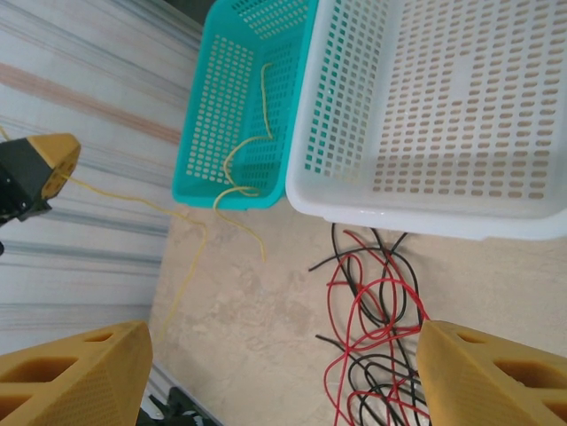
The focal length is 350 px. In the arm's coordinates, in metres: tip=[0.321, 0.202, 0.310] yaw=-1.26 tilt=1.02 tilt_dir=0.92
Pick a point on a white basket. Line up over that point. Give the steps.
White basket: pixel (430, 124)
Going straight down, the gripper lands at: (520, 327)
Offset right in the image ≈ -0.045 m
Offset up in the image ≈ 0.212 m
Image right, in the arm's axes = (cos(yaw), sin(yaw)) = (cos(-1.26), sin(-1.26)) = (0.306, -0.952)
Image up, in the arm's axes = (-sin(yaw), cos(yaw)) = (0.952, 0.306)
Move = offset right × image right + offset up × image up = -0.045 × (0.306, -0.952) + 0.212 × (0.952, 0.306) = (0.188, 0.108) m
Goal = tip + move = (0.321, 0.202) + (0.188, 0.108) = (0.509, 0.310) m
Distance to move = √(0.188² + 0.108²) = 0.217 m
Lined up before moving (within 0.02 m)? 0.217 ≥ 0.02, so no
